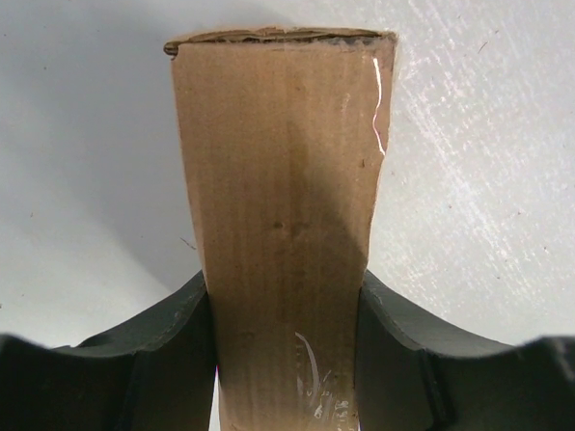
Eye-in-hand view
Input: Find the distance between the surface at [272, 205] and the camera. (Unit: cm) Roughly is fine. Answer in a sentence.
Output: It's 9 cm away.
Input: Any idea how far the surface at [156, 429] is from the surface at [442, 189]? (Unit: cm) Roughly is fine. Tell me briefly.
Output: Estimated: 18 cm.
Input: Looking at this photo, what's the depth of the surface at [442, 189]? (Unit: cm) Roughly is fine. Answer in a sentence.
Output: Its depth is about 20 cm.
Input: closer to camera: the surface at [156, 429] or the surface at [468, 300]? Tell me briefly.
Output: The surface at [156, 429], by the look of it.
Input: the depth at the surface at [160, 419]? (Unit: cm) Roughly is fine. Tell me briefly.
Output: Depth: 7 cm.
Input: Can you tell how far the surface at [254, 59] is from the camera? (Unit: cm) Roughly is fine. Tell me briefly.
Output: Estimated at 8 cm.
